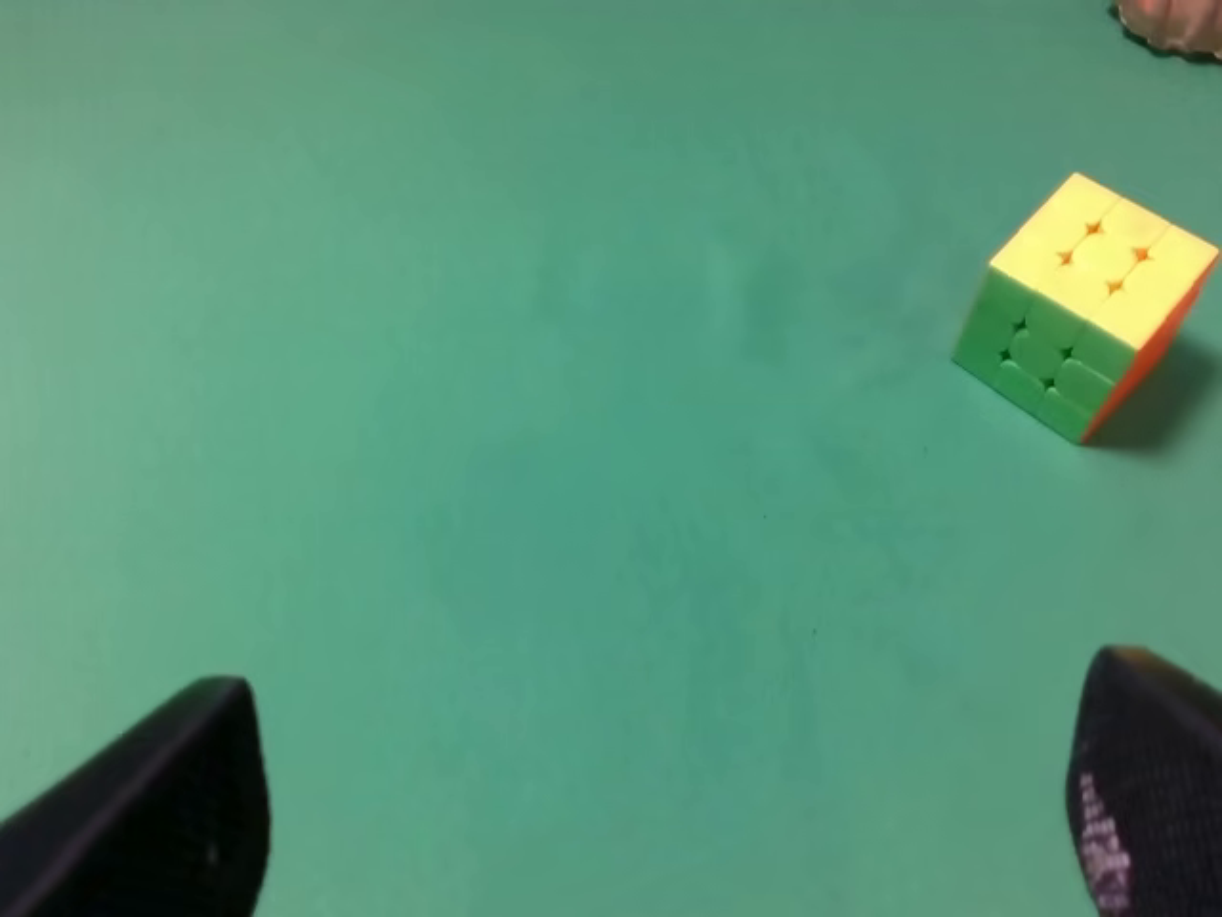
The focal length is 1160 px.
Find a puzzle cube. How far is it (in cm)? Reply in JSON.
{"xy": [1083, 308], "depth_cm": 36.3}
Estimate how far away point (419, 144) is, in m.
0.506
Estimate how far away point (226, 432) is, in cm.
43.9
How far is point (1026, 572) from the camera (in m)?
0.389
